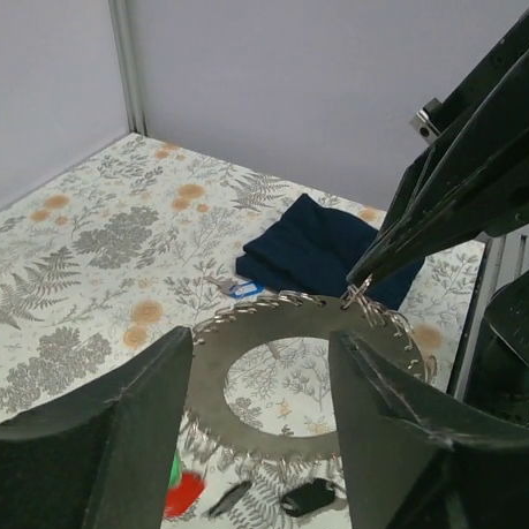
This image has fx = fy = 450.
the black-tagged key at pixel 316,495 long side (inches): 2.1
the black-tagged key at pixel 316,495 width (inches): 1.0
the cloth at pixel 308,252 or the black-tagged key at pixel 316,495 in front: black-tagged key
